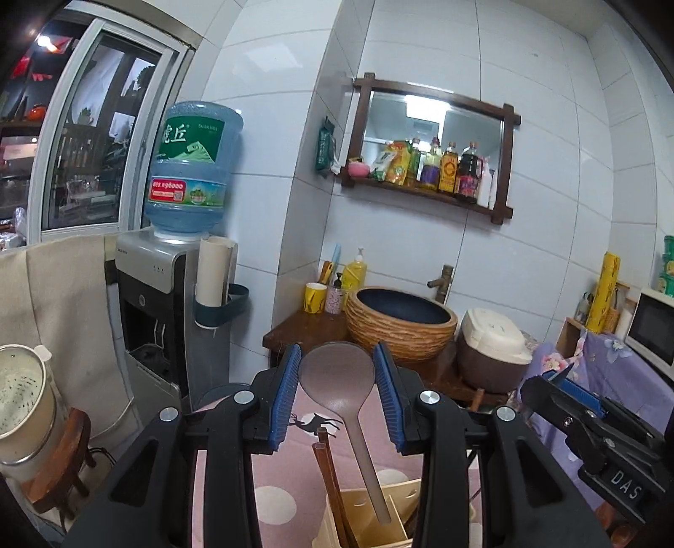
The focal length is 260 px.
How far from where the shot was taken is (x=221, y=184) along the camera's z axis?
65.1cm

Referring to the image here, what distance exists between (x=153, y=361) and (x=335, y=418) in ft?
2.129

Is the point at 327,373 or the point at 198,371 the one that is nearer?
the point at 327,373

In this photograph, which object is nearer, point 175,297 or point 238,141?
point 175,297

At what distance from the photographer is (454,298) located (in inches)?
40.93

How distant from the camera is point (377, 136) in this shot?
987 millimetres

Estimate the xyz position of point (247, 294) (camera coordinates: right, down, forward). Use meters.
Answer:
(-0.271, 0.035, 0.741)

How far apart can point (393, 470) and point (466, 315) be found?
1.866ft

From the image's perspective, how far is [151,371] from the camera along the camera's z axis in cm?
63.5

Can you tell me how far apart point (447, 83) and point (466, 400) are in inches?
50.16

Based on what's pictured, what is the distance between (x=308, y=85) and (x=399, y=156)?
446 millimetres

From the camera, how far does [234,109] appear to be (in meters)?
0.702

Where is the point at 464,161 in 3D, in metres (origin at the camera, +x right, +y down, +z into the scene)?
(0.489, -0.468, 0.829)

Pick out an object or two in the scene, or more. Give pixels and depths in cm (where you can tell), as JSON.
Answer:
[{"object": "translucent brownish-grey spoon", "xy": [337, 375], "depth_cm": 12.1}, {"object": "blue water bottle", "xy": [192, 169]}]

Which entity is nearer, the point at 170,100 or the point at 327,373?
the point at 327,373

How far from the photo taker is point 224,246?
1.874 feet

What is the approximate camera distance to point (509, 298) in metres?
0.975

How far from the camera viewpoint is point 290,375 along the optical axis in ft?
0.319
